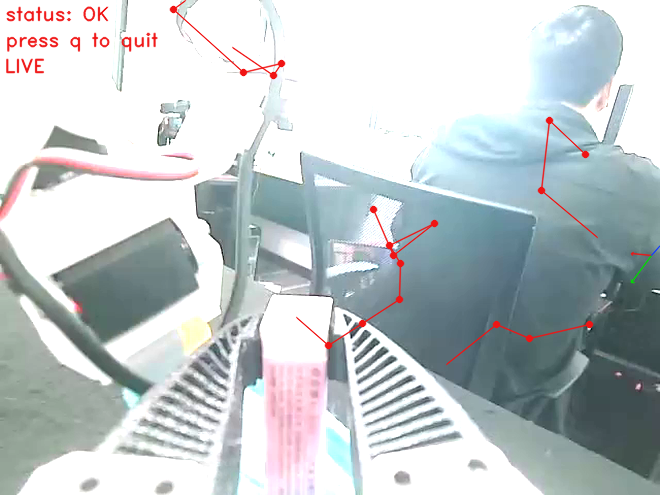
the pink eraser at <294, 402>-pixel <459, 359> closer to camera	the pink eraser at <294, 402>
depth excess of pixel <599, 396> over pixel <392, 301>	52.3 centimetres
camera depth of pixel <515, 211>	58.0 centimetres
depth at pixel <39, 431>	33.1 centimetres
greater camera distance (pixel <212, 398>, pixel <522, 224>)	pixel <522, 224>
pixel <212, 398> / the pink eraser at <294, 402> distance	3.7 centimetres
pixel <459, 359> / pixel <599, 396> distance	80.8 centimetres
